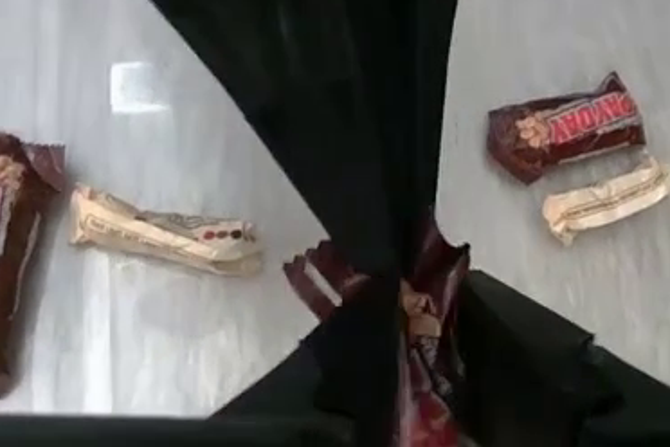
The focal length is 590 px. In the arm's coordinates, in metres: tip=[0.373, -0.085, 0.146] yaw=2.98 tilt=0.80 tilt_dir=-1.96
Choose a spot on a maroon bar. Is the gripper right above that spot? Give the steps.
Maroon bar: at (415, 388)
Where the gripper would land: (429, 306)
Gap right in the image ≈ -0.006 m
Gap up in the image ≈ -0.016 m
Image right, in the arm's axes = (cos(yaw), sin(yaw)) = (cos(2.98), sin(2.98)) = (-0.987, 0.161)
Image up, in the arm's axes = (-sin(yaw), cos(yaw)) = (-0.161, -0.987)
Move = gap right × image right + gap up × image up = -0.006 × (-0.987, 0.161) + (-0.016) × (-0.161, -0.987) = (0.008, 0.015) m
Target = tip + move = (0.373, -0.085) + (0.008, 0.015) = (0.381, -0.070) m
Length of the move = √(0.008² + 0.015²) = 0.017 m
Lined up (within 0.02 m)? 0.017 < 0.02, so yes
